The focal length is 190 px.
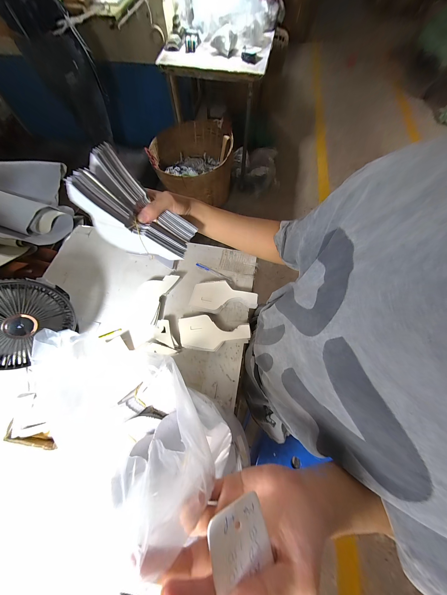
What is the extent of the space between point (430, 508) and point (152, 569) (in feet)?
0.775

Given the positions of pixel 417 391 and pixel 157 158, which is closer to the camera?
pixel 417 391

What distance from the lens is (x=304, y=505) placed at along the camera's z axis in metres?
0.184

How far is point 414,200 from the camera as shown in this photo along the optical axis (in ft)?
0.594

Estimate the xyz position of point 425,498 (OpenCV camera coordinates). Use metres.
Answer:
(0.179, 0.178, 0.170)

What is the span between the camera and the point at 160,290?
617 mm

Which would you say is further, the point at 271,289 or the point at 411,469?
the point at 271,289

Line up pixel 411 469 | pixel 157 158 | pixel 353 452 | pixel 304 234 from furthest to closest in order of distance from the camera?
pixel 157 158, pixel 304 234, pixel 353 452, pixel 411 469

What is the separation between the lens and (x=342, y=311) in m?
0.225

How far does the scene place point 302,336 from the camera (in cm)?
29.5

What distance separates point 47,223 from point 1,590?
118.7 centimetres

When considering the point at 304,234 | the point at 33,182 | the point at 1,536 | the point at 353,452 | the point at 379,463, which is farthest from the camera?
the point at 33,182

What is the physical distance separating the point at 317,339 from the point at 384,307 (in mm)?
93

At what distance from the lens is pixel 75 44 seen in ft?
3.700

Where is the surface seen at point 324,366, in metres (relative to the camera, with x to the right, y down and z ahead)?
(0.132, 0.091, 0.252)

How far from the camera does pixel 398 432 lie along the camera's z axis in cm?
17.7

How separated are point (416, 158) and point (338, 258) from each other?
11.0cm

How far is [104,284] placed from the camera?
2.202 feet

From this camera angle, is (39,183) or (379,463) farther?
(39,183)

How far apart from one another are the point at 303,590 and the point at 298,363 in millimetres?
205

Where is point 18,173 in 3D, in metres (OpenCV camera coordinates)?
(-1.129, -0.680, 1.058)

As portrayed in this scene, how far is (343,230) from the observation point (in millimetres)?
235

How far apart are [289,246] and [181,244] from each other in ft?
0.661
